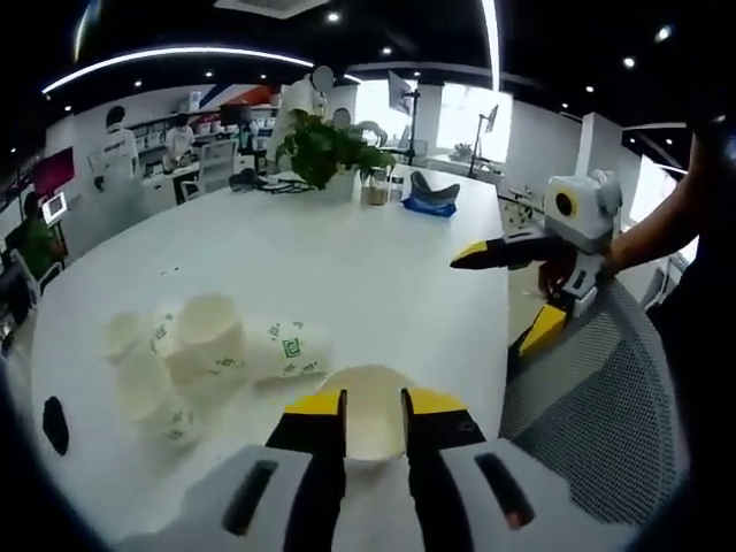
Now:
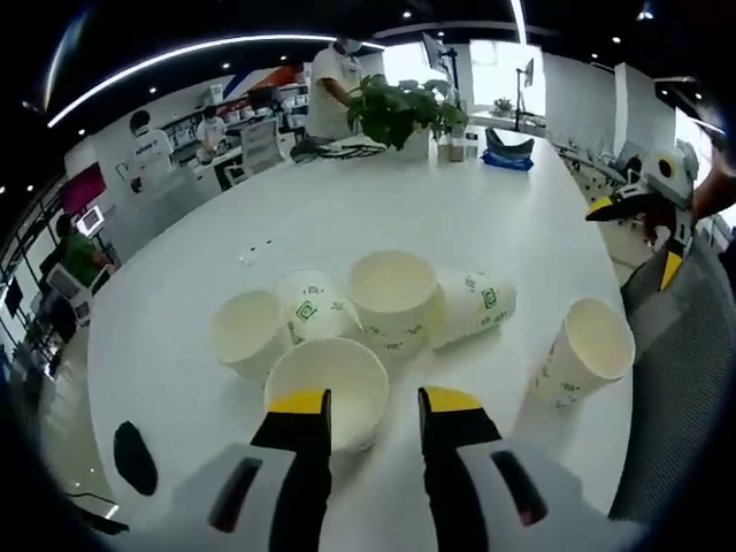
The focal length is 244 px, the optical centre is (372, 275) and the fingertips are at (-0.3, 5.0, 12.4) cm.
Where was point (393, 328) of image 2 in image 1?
[208, 358]
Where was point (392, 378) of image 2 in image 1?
[216, 399]
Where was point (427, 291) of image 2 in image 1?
[222, 332]
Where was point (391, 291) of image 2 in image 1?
[203, 327]
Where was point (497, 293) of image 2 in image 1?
[301, 344]
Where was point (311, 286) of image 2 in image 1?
[168, 314]
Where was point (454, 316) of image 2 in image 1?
[257, 358]
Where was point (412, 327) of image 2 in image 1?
[220, 360]
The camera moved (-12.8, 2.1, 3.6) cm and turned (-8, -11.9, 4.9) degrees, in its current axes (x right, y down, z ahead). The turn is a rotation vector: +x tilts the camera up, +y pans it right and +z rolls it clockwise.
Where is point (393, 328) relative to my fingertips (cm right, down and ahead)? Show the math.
In image 1: (208, 358)
Lens distortion: too large to triangulate
Depth by eye ≈ 17.8 cm
Right of the camera = (x - centre x) × depth / focal length = (393 - 372) × 17.8 / 244 = 1.5 cm
Down from the camera = (y - centre y) × depth / focal length = (328 - 275) × 17.8 / 244 = 3.9 cm
From the fingertips = (right, down, depth) - fingertips = (1.5, 3.9, 17.8) - (-0.3, 5.0, 12.4) = (1.8, -1.1, 5.4) cm
Is that point where the fingertips would close? no
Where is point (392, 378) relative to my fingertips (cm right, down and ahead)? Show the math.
In image 1: (216, 399)
Lens distortion: too large to triangulate
Depth by eye ≈ 21.1 cm
Right of the camera ≈ 1.8 cm
Down from the camera ≈ 9.5 cm
From the fingertips = (right, down, depth) - fingertips = (1.8, 9.5, 21.1) - (-0.3, 5.0, 12.4) = (2.1, 4.5, 8.7) cm
Is that point where the fingertips would close? no
